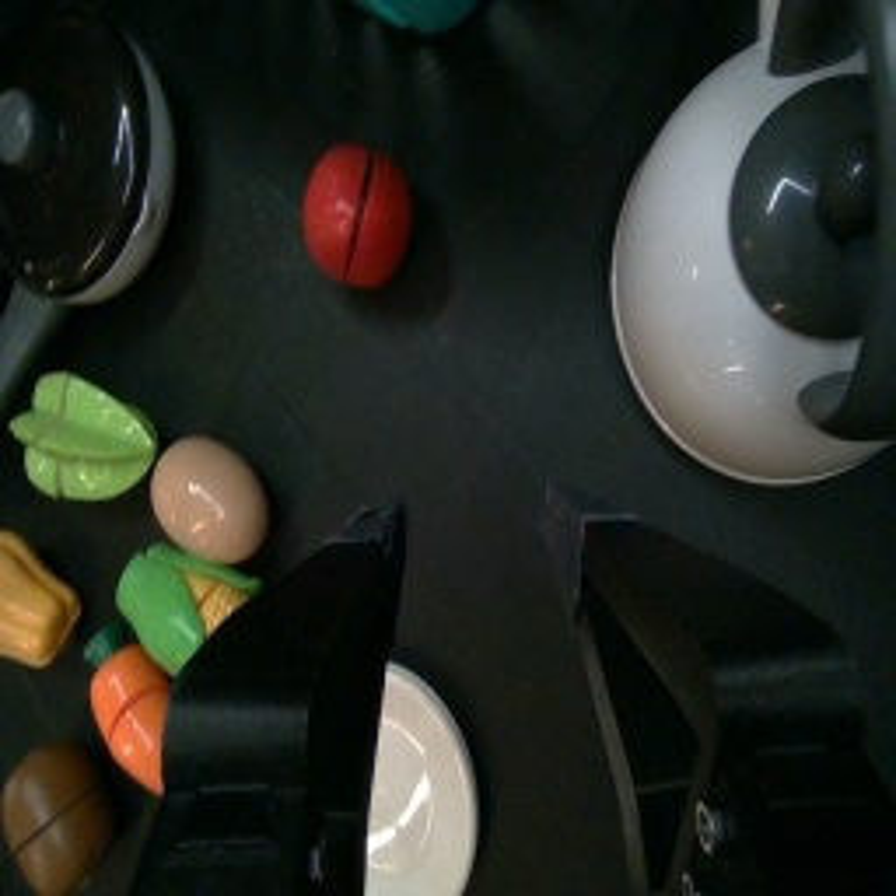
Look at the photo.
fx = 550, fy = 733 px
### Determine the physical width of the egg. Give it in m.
Side to side, the width of the egg is about 0.052 m.

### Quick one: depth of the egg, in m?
The distance between the camera and the egg comes out to 0.251 m.

